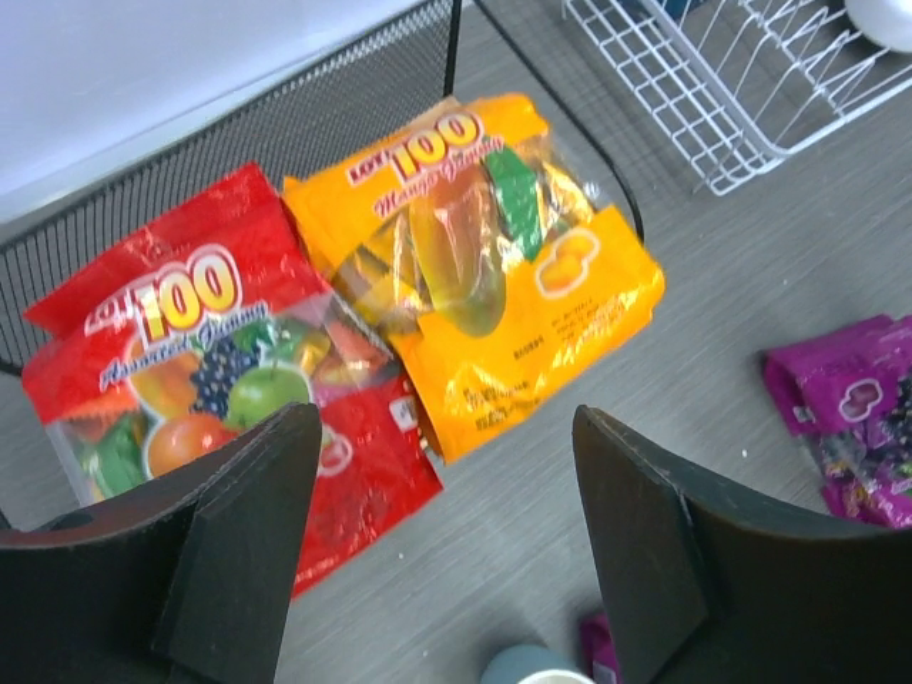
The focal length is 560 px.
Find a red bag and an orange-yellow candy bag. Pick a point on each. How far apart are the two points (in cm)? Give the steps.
Red bag: at (201, 327), depth ~ 24.5 cm
Orange-yellow candy bag: at (453, 231), depth ~ 25.5 cm
Difference in the image plane ~ 11.9 cm
Depth difference = 25.5 - 24.5 = 1.0 cm
Straight-line distance = sqrt(difference in the image plane**2 + depth difference**2) = sqrt(11.9**2 + 1.0**2) = 11.9 cm
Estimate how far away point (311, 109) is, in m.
0.278
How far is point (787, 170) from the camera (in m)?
0.562
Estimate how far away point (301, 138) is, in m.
0.292
